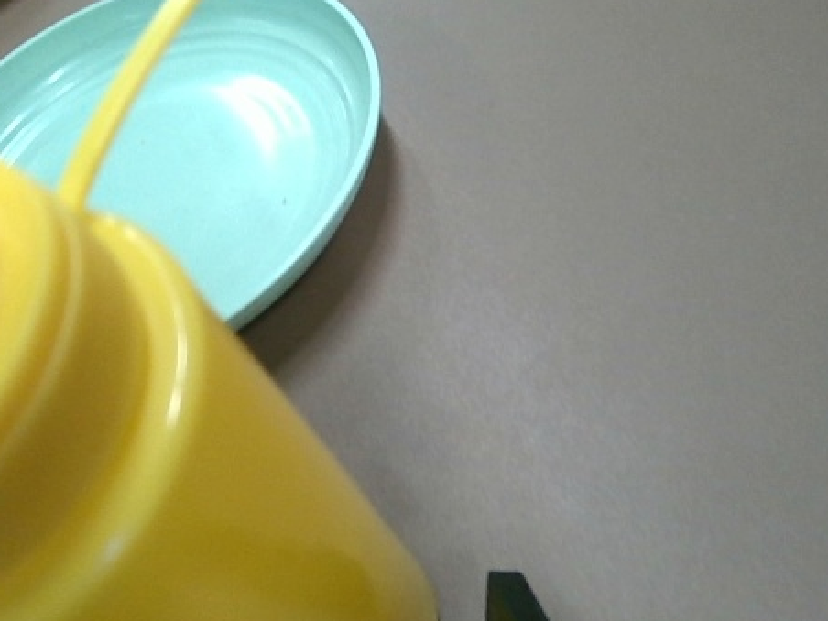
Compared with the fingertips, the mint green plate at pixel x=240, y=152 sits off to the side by 0.9 inches left.
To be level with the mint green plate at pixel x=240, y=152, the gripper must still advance 4.8 inches.
